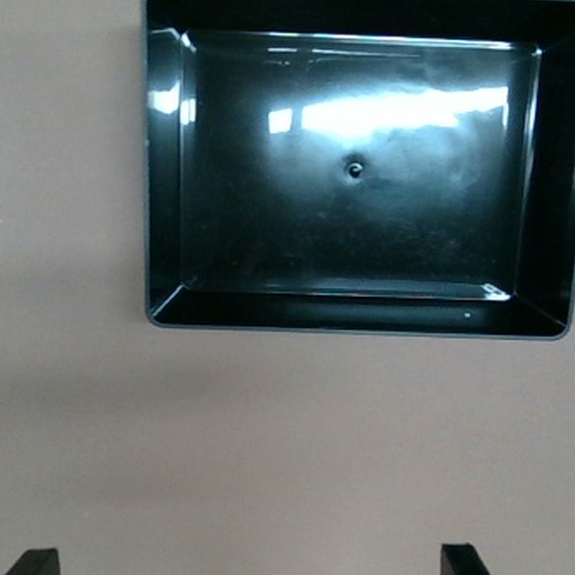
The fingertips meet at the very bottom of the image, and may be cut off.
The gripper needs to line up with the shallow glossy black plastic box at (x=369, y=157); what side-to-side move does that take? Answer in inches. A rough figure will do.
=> Roughly 3 in to the right.
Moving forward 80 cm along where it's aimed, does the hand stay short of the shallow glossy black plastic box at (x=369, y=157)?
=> No
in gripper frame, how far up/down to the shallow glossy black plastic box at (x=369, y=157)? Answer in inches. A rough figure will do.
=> It's 6 in up in the gripper's frame.
